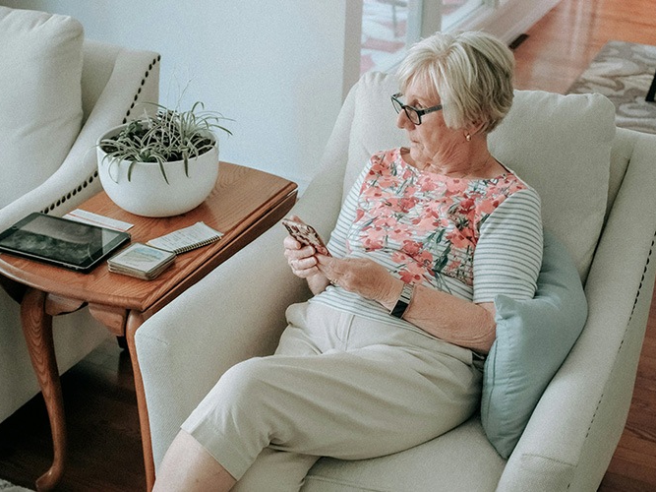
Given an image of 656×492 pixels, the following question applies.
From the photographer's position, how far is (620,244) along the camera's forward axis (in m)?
1.76

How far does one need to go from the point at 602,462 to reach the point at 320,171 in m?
0.91

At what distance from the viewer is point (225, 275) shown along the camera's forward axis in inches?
68.8

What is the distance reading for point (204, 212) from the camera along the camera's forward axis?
2032 mm

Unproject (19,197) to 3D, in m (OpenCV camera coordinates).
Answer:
(-0.81, -0.13, 2.28)

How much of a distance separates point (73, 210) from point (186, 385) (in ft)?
2.13

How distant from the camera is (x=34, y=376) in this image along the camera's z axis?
2.08m

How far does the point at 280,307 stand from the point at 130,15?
175cm

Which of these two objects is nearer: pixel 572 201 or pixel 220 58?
pixel 572 201

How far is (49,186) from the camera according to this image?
82.6 inches

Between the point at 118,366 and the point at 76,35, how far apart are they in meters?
0.89

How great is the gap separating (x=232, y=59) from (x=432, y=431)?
5.97ft

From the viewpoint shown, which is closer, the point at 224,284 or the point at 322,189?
the point at 224,284

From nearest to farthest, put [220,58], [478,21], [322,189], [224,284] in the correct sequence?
[224,284] < [322,189] < [220,58] < [478,21]

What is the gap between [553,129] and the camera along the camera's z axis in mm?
1830

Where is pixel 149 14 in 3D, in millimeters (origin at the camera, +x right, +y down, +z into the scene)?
(-640, -828, 3134)

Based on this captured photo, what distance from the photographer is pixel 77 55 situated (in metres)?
2.24

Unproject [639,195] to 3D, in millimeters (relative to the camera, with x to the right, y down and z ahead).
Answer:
(639, -104, 1817)

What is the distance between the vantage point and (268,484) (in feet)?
4.84

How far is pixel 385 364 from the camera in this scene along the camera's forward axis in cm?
160

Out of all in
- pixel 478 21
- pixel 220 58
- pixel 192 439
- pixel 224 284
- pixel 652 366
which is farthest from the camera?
pixel 478 21

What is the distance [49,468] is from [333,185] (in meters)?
0.93

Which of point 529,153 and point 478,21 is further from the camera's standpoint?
point 478,21
